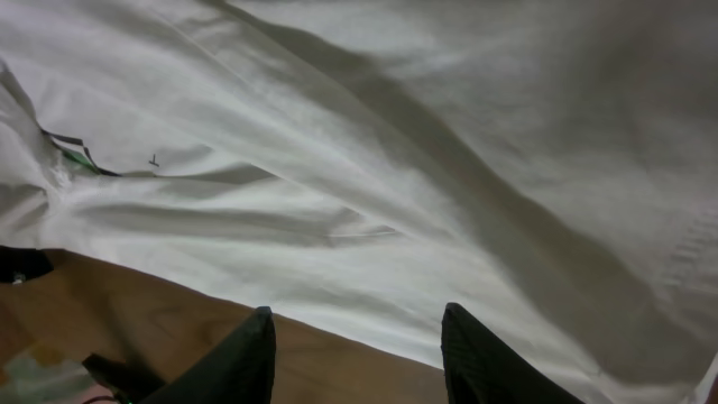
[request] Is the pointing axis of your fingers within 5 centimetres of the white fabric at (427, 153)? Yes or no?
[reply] yes
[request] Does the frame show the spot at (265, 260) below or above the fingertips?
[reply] above
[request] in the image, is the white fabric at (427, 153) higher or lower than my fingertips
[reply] higher
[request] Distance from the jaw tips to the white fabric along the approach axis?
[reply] approx. 8.2 centimetres
